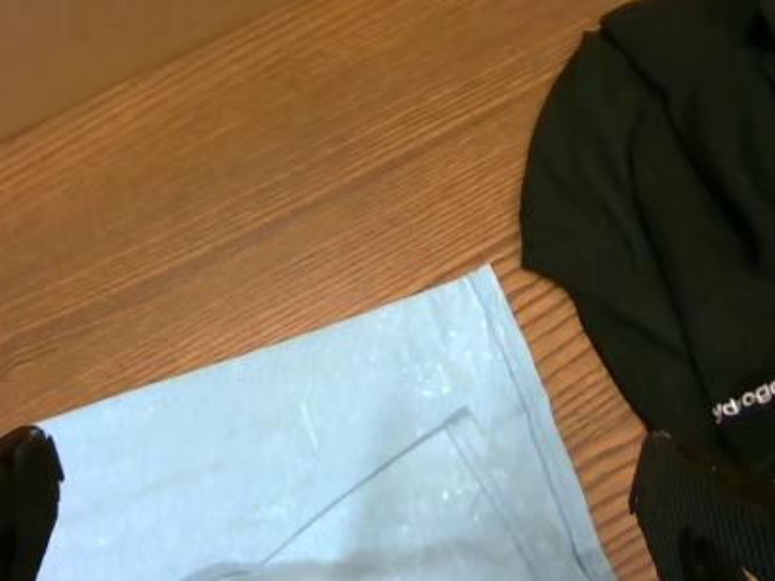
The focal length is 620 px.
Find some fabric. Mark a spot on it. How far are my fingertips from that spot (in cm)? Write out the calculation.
Where the fingertips would meet: pixel (344, 462), depth ≈ 9.5 cm
Fabric: pixel (348, 455), depth ≈ 33.6 cm
Ahead = object depth - fingertip depth = 33.6 - 9.5 = 24.1 cm
Right of the fingertips ≈ 0.2 cm
Down from the fingertips ≈ 8.5 cm
Total distance = √(ahead² + right² + down²) = √(24.1² + 0.2² + 8.5²) = 25.6 cm
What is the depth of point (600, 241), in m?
0.362
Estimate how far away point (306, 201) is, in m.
0.407
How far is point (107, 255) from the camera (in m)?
0.405
